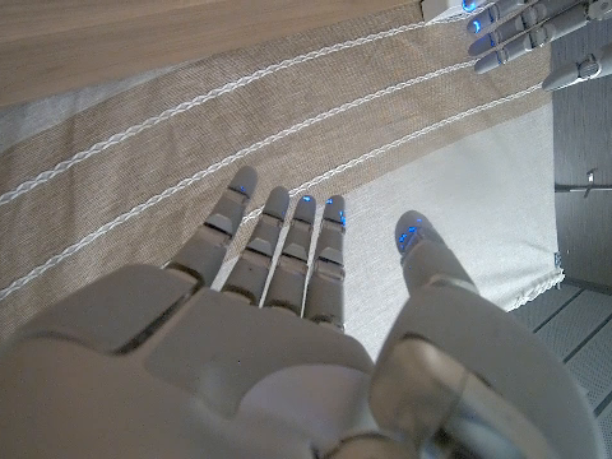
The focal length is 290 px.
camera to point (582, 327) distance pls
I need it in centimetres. 147.1 centimetres
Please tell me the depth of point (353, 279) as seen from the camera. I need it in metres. 0.653 metres
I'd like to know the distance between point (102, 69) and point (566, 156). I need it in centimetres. 204.7 centimetres
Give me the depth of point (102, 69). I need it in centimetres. 40.7 centimetres
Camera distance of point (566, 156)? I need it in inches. 61.0 inches
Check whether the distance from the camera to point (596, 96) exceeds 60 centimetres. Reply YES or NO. YES
